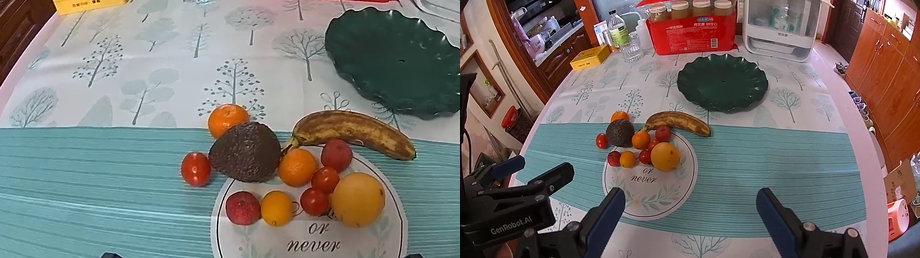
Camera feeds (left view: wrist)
1. how wide the dark avocado located at (245,152) is?
About 67 mm across.
